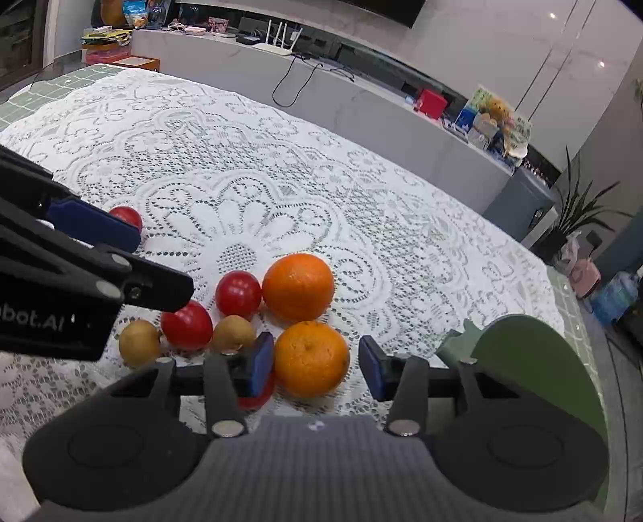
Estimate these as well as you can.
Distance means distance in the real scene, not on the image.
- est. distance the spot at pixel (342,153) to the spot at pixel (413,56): 134 cm
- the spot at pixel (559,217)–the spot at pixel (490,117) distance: 75 cm
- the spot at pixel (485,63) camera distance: 110 cm
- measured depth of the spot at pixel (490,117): 124 cm
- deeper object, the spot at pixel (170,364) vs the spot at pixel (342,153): the spot at pixel (342,153)
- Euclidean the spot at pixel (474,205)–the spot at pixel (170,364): 164 cm
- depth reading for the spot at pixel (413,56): 122 cm
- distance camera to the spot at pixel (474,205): 142 cm
